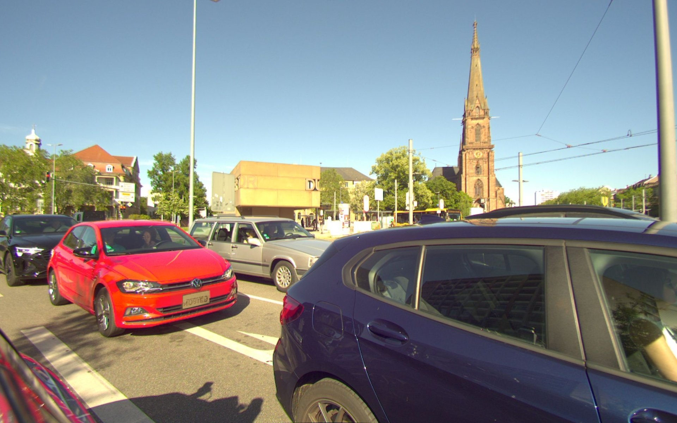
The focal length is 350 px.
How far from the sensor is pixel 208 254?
5.38 meters

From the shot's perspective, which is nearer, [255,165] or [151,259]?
[151,259]

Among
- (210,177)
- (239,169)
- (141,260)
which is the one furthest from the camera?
(239,169)

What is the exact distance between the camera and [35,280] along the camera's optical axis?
330 inches

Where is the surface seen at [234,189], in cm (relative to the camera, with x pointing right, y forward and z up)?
(-437, 1551, 90)

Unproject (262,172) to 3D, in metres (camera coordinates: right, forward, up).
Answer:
(-7.71, 38.43, 3.97)

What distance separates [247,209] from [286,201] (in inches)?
211

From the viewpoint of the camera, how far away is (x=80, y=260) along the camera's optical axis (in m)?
5.03

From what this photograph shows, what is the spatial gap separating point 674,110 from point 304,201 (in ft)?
115

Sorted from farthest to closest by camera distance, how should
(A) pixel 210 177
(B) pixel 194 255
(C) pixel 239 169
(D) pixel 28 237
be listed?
(C) pixel 239 169
(A) pixel 210 177
(D) pixel 28 237
(B) pixel 194 255

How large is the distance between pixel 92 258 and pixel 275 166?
1371 inches

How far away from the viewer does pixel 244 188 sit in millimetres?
37677

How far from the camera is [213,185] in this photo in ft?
47.9

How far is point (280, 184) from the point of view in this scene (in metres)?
39.1

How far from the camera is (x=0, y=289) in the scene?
24.9 feet

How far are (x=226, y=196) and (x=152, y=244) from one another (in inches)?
363

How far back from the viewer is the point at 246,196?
37.7 metres

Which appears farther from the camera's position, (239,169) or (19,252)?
(239,169)

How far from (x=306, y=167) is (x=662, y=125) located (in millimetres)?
35130

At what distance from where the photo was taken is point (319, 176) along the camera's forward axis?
134 ft

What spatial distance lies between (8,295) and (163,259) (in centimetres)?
486

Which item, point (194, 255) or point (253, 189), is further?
point (253, 189)

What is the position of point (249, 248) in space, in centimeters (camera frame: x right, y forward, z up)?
(-175, 739, -78)
